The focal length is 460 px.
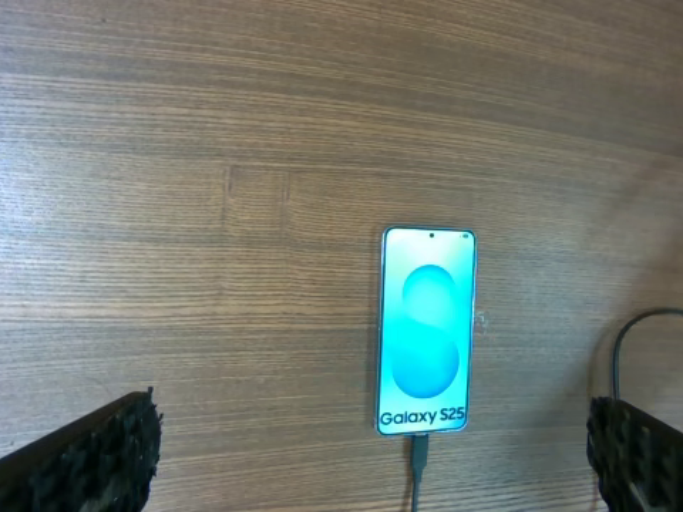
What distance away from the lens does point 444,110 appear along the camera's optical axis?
326 millimetres

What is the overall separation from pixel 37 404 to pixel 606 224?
1.365 ft

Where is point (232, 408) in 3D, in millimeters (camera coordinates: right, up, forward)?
(-69, -98, 301)

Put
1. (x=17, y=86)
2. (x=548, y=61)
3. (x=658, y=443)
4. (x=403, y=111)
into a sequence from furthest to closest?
(x=548, y=61), (x=403, y=111), (x=17, y=86), (x=658, y=443)

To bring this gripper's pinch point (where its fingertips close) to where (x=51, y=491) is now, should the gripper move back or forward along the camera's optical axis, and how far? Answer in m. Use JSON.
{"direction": "back", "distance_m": 0.024}

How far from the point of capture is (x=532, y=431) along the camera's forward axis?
1.155 feet

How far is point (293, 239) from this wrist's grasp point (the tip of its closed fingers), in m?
0.220

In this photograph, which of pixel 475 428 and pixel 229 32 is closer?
pixel 229 32

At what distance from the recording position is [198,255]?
11.57 inches

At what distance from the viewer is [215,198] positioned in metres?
0.295

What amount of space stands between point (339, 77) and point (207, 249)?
142 mm

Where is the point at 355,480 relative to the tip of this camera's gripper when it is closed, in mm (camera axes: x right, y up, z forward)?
(2, -123, 226)

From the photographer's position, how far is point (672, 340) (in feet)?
1.251

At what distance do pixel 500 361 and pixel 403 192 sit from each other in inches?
5.88

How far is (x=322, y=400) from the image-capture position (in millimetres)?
314

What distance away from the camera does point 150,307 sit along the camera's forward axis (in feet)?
0.948

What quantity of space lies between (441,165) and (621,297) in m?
0.195

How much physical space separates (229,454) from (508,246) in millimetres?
243

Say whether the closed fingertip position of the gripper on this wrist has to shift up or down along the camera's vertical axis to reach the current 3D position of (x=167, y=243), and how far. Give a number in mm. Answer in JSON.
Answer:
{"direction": "up", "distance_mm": 41}

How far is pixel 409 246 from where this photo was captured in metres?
0.315

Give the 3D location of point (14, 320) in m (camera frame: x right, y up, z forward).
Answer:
(-0.183, -0.036, 0.274)

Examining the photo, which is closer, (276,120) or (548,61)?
(276,120)

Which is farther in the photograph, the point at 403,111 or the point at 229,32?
the point at 403,111

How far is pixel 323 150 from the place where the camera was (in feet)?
1.012

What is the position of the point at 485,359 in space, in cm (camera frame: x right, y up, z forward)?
(10.9, -7.8, 34.0)

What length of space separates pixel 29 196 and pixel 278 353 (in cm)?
16.9

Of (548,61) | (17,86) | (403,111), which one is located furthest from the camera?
(548,61)
